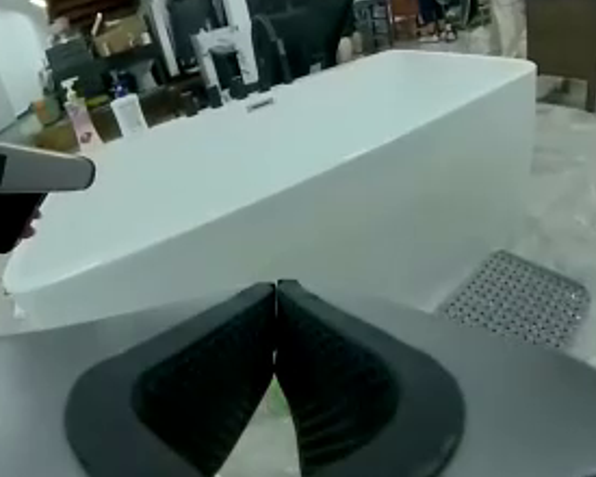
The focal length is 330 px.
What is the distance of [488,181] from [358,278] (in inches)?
19.34

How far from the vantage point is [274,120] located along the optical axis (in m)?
0.90

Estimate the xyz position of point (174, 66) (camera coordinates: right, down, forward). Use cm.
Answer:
(-153.9, -204.1, 345.6)

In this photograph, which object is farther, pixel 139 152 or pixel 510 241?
pixel 510 241

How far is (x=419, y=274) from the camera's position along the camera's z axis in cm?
93.3

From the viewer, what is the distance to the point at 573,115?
1587 mm

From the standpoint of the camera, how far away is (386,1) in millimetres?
3875

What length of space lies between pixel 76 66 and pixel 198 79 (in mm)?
1449

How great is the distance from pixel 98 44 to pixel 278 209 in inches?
144.20

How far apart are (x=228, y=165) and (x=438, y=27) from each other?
466.2 centimetres

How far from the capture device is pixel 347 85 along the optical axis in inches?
40.05

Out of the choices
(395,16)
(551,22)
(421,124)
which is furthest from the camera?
(395,16)

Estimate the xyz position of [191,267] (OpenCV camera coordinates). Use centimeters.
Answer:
(-18.0, 5.5, 56.7)

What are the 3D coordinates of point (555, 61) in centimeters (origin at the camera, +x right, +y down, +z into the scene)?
(162.5, -94.4, 153.5)

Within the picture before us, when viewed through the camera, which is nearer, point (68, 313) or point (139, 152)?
point (68, 313)

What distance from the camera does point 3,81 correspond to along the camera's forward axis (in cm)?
393.8

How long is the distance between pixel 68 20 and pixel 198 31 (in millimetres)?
2400

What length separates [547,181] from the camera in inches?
49.19

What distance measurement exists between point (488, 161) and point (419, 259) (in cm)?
33.7

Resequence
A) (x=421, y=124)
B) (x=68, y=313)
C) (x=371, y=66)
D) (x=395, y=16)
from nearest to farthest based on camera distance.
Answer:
(x=68, y=313)
(x=421, y=124)
(x=371, y=66)
(x=395, y=16)

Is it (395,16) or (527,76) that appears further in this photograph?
(395,16)

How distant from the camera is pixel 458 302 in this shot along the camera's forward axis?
0.96 meters

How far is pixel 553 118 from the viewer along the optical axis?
1631mm
